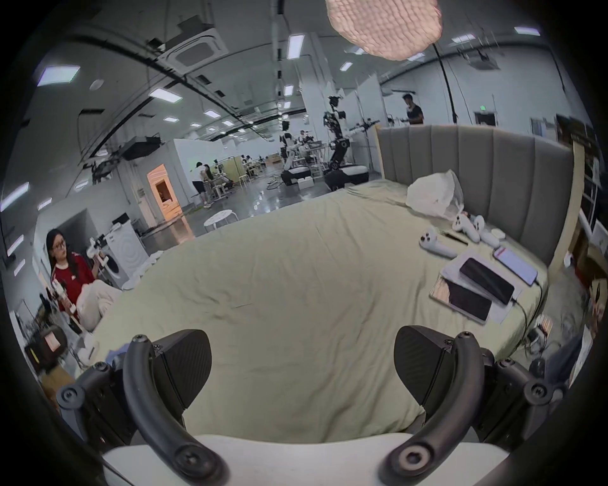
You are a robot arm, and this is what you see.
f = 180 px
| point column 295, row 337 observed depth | 14 in |
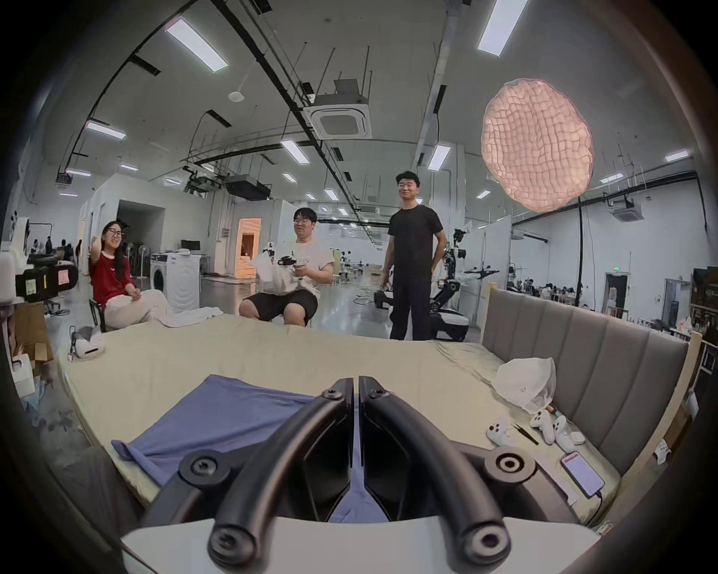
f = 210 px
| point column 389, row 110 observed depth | 170 in |
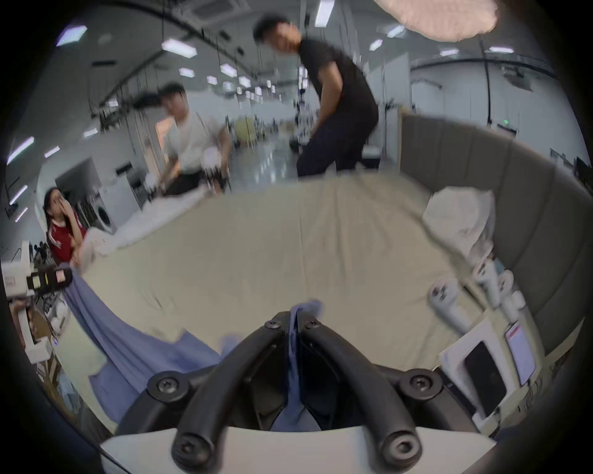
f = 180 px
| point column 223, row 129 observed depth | 41 in |
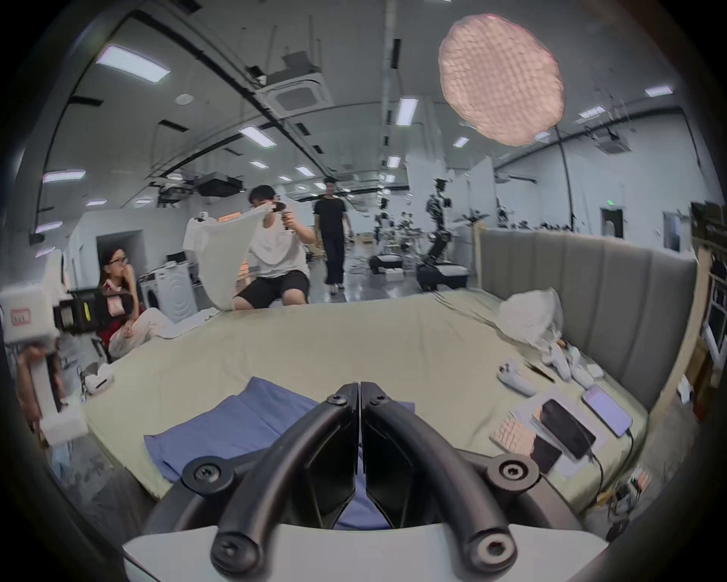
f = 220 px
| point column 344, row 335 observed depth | 32 in |
